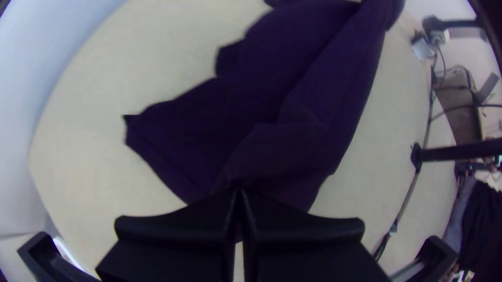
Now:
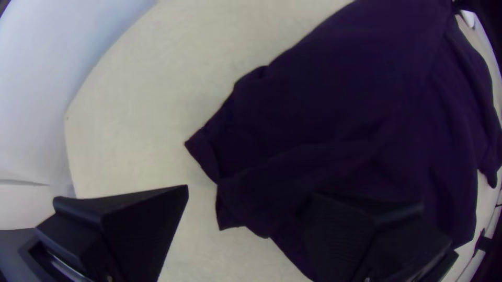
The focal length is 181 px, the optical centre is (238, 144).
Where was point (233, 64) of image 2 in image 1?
[117, 90]
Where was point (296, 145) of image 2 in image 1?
[145, 123]
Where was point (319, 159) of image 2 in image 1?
[157, 125]
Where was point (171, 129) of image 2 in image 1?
[93, 139]
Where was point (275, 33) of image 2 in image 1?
[137, 62]
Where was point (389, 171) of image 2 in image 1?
[207, 118]
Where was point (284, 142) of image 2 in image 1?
[139, 123]
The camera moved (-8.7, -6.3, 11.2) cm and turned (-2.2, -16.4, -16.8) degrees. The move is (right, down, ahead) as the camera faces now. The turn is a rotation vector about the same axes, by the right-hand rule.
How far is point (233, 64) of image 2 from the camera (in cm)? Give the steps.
In image 1: (117, 90)
Lens distortion: too large to triangulate
Estimated depth: about 17.0 cm
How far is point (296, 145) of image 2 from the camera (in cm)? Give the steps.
In image 1: (145, 123)
Lens distortion: too large to triangulate
Estimated depth: about 12.9 cm
